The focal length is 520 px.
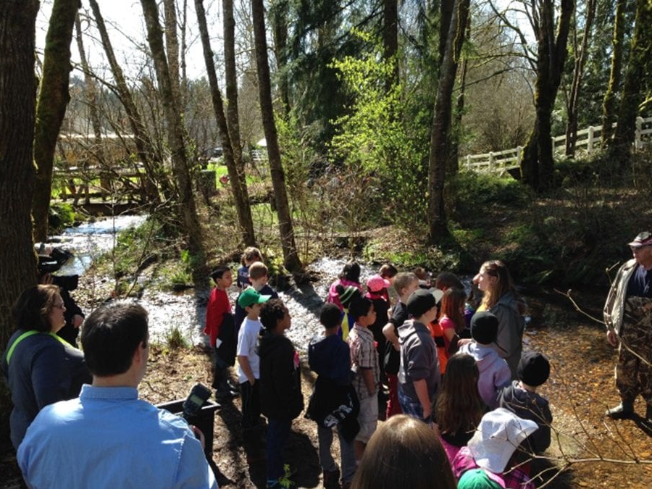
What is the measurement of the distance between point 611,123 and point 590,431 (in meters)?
16.7

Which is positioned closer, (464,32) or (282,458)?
(282,458)

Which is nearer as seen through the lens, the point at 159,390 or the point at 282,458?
the point at 282,458

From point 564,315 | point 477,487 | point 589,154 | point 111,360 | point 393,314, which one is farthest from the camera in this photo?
point 589,154

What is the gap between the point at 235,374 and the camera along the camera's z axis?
6.78m

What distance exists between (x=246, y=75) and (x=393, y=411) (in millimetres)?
29163

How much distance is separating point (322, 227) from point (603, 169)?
6.72 m

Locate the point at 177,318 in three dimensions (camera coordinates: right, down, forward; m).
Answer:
(-2.91, 1.45, 10.24)

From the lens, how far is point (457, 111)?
1603 cm

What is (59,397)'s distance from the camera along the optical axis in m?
3.02

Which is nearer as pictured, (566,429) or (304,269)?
(566,429)

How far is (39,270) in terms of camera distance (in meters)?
5.34

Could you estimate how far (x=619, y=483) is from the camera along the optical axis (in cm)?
439

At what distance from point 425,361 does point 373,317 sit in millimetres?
663

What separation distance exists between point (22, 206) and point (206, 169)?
12.9 meters

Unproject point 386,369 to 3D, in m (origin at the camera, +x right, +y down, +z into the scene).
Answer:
(0.57, 1.18, 4.91)

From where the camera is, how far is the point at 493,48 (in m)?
25.6

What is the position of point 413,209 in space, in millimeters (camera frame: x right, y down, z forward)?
(2299, -935, 13733)

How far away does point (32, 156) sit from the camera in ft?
15.7

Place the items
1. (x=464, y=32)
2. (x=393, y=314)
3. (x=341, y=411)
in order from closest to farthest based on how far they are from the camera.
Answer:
(x=341, y=411), (x=393, y=314), (x=464, y=32)

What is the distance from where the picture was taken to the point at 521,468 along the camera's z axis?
3214mm

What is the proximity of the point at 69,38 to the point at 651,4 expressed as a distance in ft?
50.9

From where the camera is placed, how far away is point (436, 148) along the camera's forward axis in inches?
498
